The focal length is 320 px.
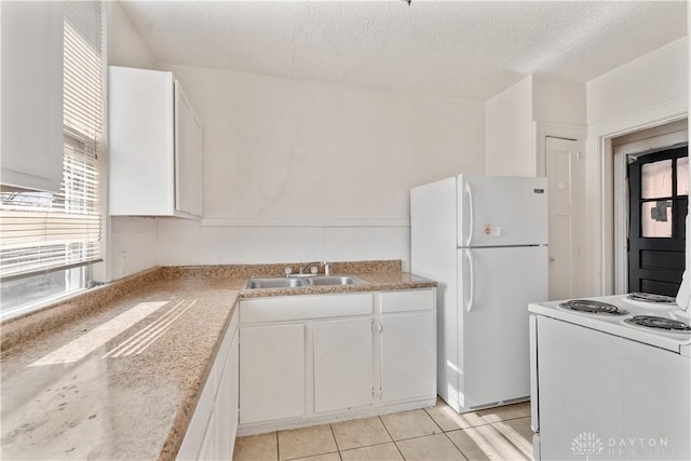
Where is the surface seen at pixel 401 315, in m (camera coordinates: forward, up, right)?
(2.21, -0.58, 0.38)

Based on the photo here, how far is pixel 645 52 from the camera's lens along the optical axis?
90.1 inches

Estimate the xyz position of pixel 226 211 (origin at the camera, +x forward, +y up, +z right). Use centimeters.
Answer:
(254, 15, -94)

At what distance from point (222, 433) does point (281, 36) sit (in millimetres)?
2249

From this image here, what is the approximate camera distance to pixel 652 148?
264cm

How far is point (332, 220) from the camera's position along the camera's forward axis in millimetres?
2732

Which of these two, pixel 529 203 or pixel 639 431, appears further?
pixel 529 203

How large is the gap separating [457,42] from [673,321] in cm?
193

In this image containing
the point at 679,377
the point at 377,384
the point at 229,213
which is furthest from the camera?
the point at 229,213

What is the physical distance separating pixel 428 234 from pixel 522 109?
134 cm

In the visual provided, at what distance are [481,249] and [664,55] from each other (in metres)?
1.84

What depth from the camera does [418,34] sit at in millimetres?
2076

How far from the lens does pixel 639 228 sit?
270 centimetres

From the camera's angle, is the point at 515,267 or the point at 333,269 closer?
the point at 515,267

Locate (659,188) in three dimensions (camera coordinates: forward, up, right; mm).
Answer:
(2617, 340, 2535)

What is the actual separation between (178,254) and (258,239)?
60cm

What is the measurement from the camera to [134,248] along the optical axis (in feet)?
6.57

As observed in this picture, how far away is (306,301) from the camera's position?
80.4 inches

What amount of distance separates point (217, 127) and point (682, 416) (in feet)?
9.73

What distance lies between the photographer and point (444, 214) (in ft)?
7.66

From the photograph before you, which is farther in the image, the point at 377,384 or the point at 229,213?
the point at 229,213

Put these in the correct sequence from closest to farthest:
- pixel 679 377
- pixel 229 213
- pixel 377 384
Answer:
1. pixel 679 377
2. pixel 377 384
3. pixel 229 213

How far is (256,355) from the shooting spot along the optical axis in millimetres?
1974
